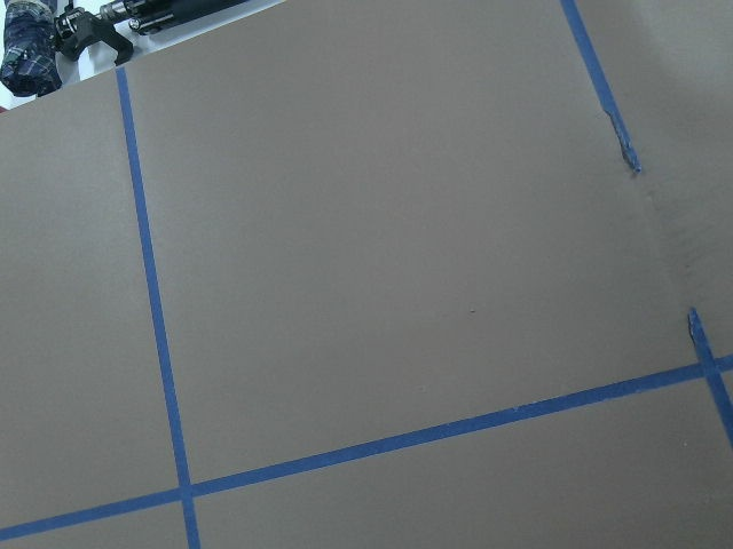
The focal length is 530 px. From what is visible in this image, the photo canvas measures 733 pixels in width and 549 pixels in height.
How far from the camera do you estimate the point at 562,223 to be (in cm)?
40.1

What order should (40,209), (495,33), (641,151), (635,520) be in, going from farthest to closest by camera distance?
1. (40,209)
2. (495,33)
3. (641,151)
4. (635,520)

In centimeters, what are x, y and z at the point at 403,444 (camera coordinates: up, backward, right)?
(-12.5, -39.8, 2.7)

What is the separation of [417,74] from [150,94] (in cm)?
25.1

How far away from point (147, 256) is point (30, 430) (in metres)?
0.184

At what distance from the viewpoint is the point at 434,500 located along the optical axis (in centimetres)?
38.7

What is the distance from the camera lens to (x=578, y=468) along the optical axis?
1.216 feet

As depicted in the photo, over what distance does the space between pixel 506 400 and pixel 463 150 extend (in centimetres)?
19.7

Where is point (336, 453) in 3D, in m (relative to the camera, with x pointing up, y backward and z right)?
(-0.135, -0.407, -0.024)

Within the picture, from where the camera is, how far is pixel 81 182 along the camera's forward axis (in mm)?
500

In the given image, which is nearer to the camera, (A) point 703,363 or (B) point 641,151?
(A) point 703,363

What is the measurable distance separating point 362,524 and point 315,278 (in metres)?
0.191

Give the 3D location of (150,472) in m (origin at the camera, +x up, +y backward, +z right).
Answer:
(-0.161, -0.437, -0.178)

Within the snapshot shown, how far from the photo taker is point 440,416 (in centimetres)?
39.6

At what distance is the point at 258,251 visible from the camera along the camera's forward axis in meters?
0.450

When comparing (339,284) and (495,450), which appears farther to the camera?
(339,284)

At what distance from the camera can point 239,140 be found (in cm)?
47.1

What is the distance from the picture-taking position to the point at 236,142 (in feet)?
1.548

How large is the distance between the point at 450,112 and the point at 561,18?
115 mm

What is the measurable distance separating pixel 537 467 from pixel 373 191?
0.242 meters

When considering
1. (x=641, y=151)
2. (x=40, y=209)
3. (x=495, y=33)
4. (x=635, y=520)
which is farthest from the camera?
(x=40, y=209)

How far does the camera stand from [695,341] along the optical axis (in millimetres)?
368
